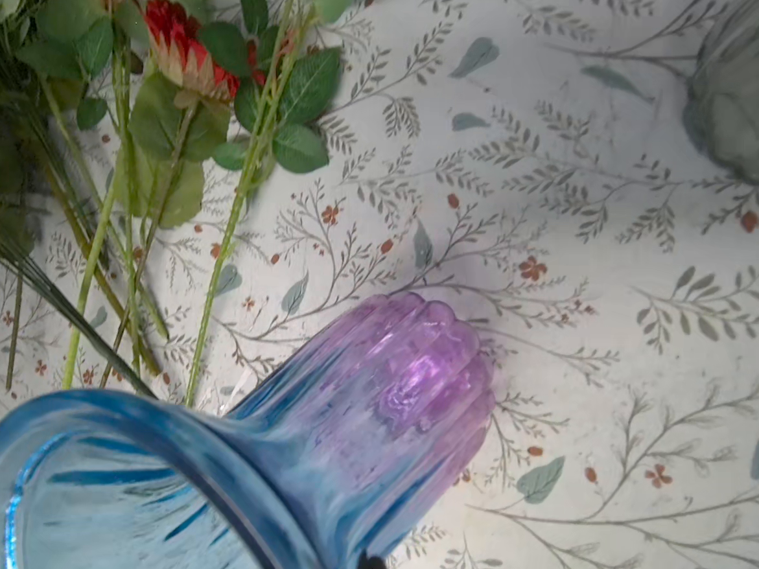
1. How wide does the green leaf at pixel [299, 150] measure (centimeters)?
3.9 cm
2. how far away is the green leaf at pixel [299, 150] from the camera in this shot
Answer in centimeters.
31.5 cm
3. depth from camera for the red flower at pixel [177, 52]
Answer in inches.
11.2 in
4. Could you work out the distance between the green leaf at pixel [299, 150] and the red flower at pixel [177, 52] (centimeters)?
9.4 cm
